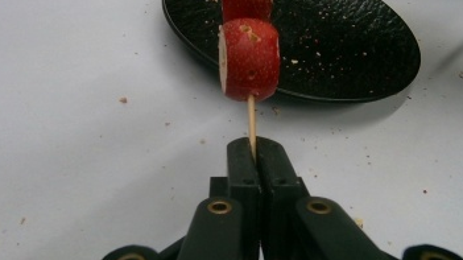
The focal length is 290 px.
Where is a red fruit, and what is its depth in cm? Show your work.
Position in the image: (248, 36)
Edge pixels: (249, 19), (249, 94)
Size in the image = 94 - 19 = 75 px
Actual size ≈ 2.3 cm
Distance = focal length · actual size / size in the image = 290 · 2.3 / 75 = 8.9 cm
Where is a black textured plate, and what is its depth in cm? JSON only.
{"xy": [350, 48], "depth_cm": 23.6}
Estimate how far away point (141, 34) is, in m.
0.220
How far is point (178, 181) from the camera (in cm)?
14.9
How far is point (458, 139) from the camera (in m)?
0.203
